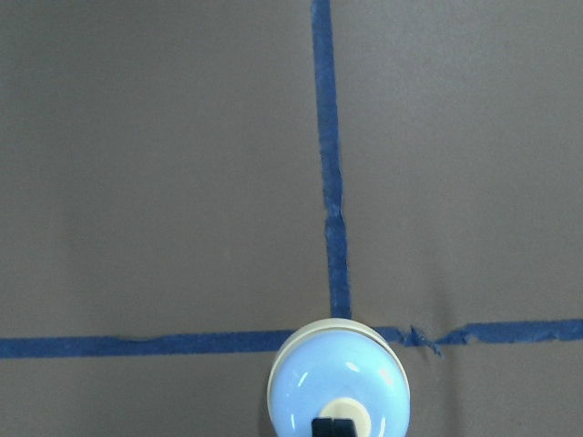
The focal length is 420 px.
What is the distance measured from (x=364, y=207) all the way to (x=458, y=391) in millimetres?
99

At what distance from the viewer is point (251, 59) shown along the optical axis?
0.218m

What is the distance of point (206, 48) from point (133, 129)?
5.7 centimetres

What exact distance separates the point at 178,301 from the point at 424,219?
130 mm

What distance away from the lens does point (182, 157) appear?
217 millimetres

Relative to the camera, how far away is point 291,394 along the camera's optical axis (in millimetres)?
171

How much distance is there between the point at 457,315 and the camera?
20.3cm

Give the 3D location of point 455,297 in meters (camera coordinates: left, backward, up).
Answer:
(-0.079, -0.204, -0.039)

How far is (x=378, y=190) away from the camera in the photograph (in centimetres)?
21.0

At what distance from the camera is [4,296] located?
0.215m

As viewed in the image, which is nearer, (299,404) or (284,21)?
(299,404)

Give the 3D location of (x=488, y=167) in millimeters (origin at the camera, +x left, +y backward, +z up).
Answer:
(-96, -207, 25)

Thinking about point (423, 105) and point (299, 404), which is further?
point (423, 105)

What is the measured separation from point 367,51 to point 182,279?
0.149 m

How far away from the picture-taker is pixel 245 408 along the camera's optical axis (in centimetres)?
20.9

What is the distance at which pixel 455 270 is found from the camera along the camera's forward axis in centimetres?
20.5

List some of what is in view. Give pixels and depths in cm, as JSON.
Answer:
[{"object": "bell", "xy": [339, 387], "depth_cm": 16.9}]
